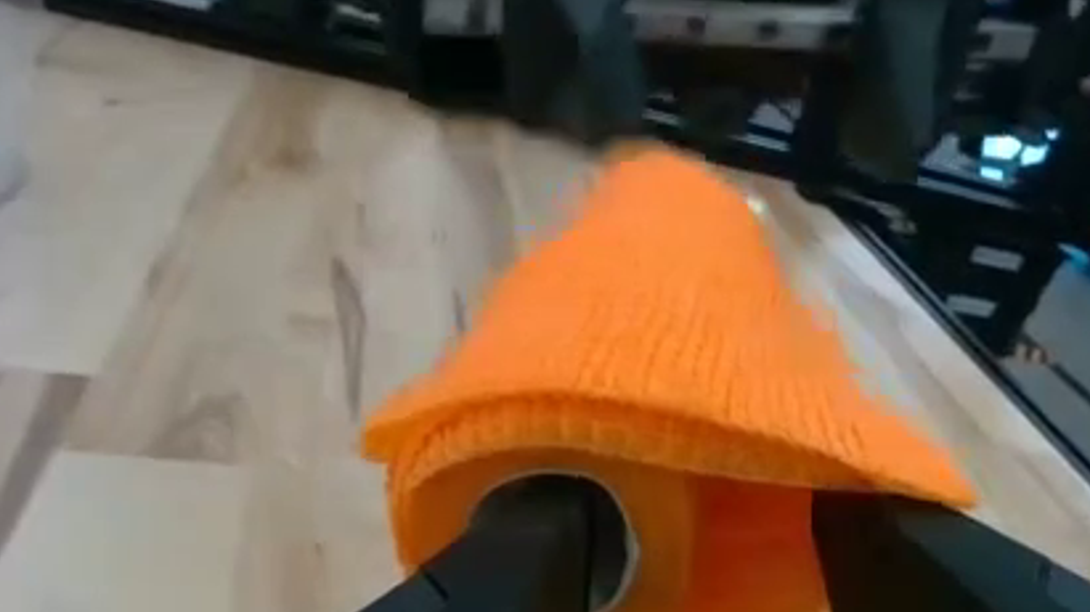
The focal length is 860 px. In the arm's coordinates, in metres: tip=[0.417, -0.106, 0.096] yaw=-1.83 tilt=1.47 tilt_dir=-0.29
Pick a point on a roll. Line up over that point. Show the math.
Roll: at (648, 372)
Spot straight below the gripper: (706, 499)
Gap right in the picture ≈ -0.015 m
Gap up in the picture ≈ -0.011 m (as if seen from straight overhead; perspective puts the point's pixel above the landing spot)
Picture right, in the arm's axes = (cos(yaw), sin(yaw)) = (cos(-1.83), sin(-1.83)) = (-0.256, -0.967)
Picture up, in the arm's axes = (-sin(yaw), cos(yaw)) = (0.967, -0.256)
Move = gap right · picture right + gap up · picture up = -0.015 · (-0.256, -0.967) + (-0.011) · (0.967, -0.256) = (-0.007, 0.017) m
New position = tip + move = (0.417, -0.106) + (-0.007, 0.017) = (0.410, -0.089) m
Distance to move = √((-0.007)² + 0.017²) = 0.018 m
Lined up already (within 0.02 m)? 0.018 < 0.02, so yes
